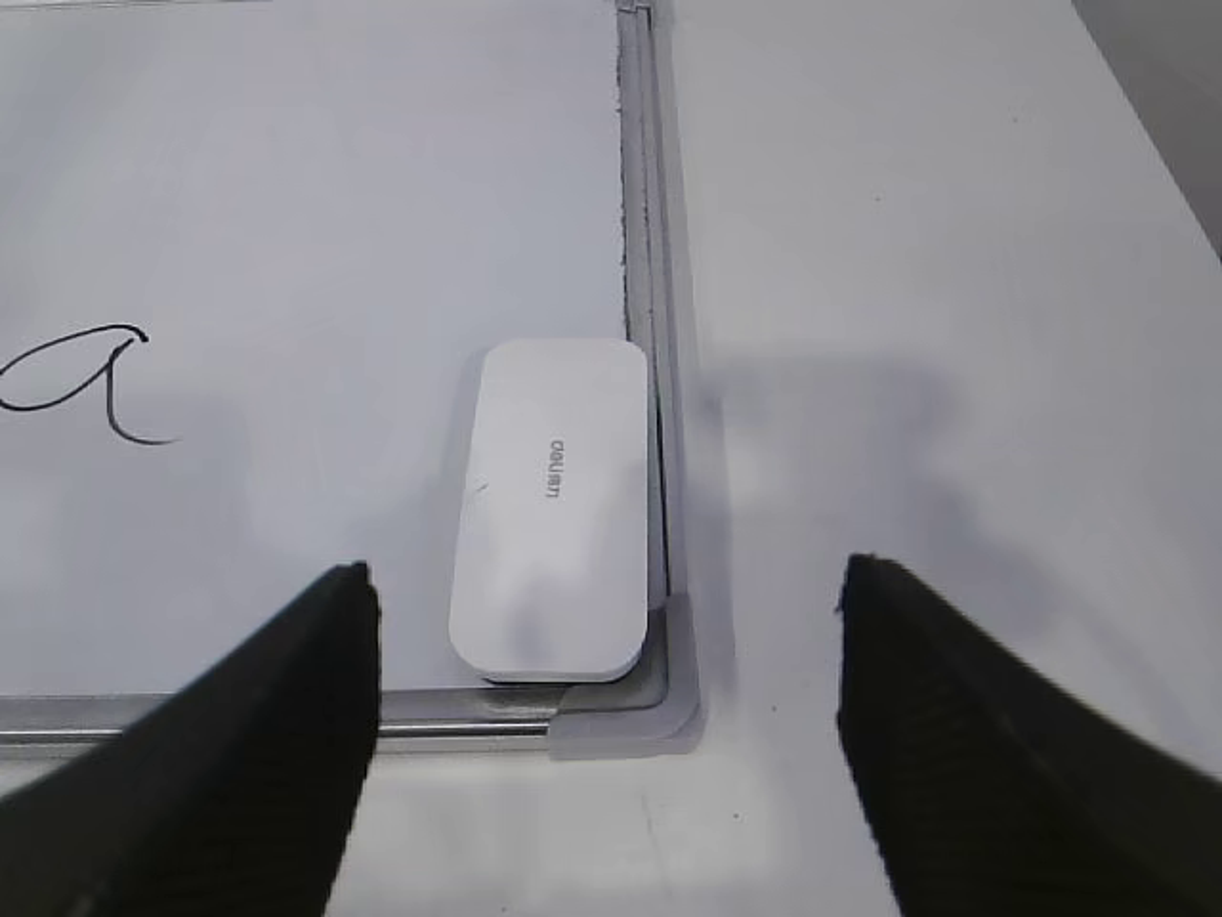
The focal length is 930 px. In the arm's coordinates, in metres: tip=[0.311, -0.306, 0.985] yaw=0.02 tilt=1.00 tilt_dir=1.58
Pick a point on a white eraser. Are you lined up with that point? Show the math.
White eraser: at (556, 512)
Going straight down, the gripper lands at: (585, 854)
Offset right in the image ≈ -0.010 m
Offset up in the image ≈ 0.095 m
Image right, in the arm's axes = (cos(yaw), sin(yaw)) = (cos(0.02), sin(0.02)) = (1.000, 0.020)
Image up, in the arm's axes = (-sin(yaw), cos(yaw)) = (-0.020, 1.000)
Move = offset right × image right + offset up × image up = -0.010 × (1.000, 0.020) + 0.095 × (-0.020, 1.000) = (-0.012, 0.095) m
Goal = tip + move = (0.311, -0.306) + (-0.012, 0.095) = (0.299, -0.211) m
Distance to move = √((-0.012)² + 0.095²) = 0.096 m
Lined up (within 0.02 m)? 0.096 ≥ 0.02, so no
